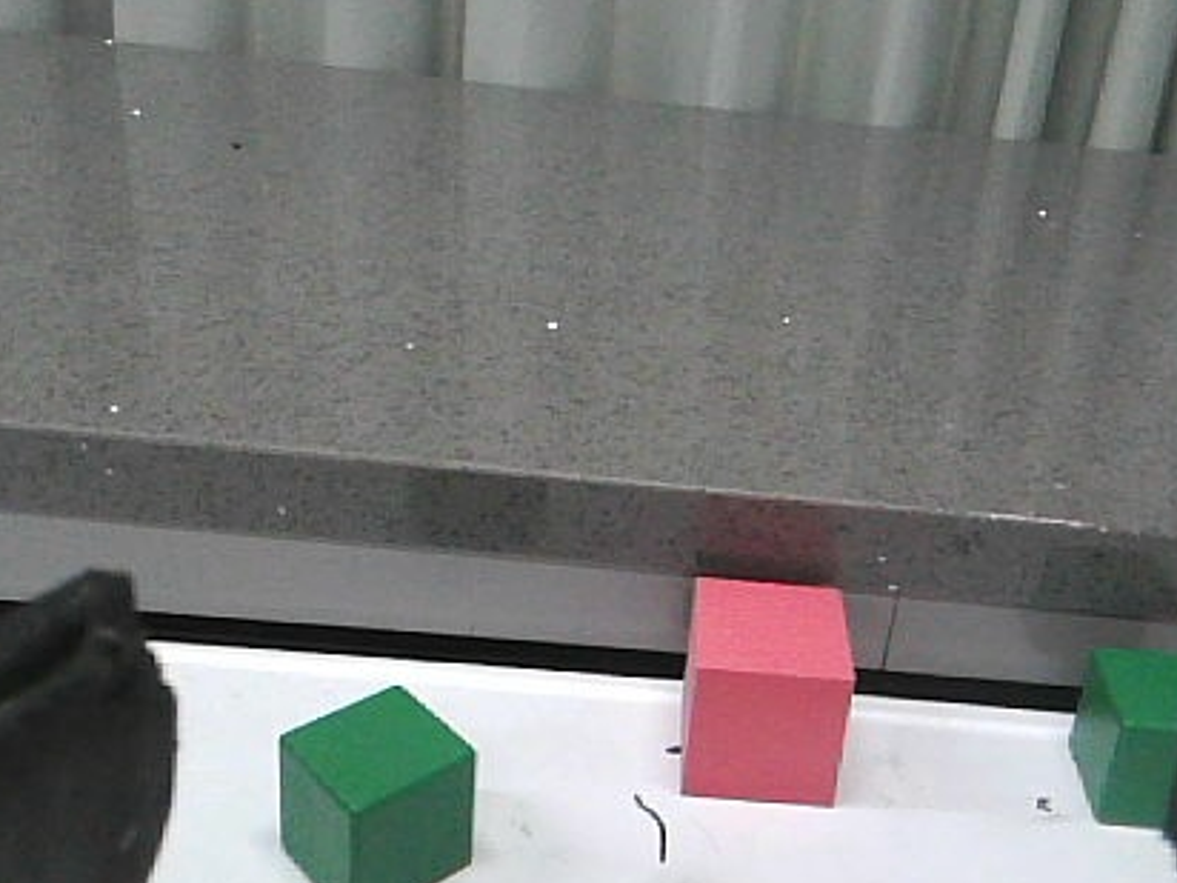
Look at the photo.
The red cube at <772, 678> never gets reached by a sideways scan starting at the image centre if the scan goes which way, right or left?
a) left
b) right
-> a
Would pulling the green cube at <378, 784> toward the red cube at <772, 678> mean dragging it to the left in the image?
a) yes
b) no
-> b
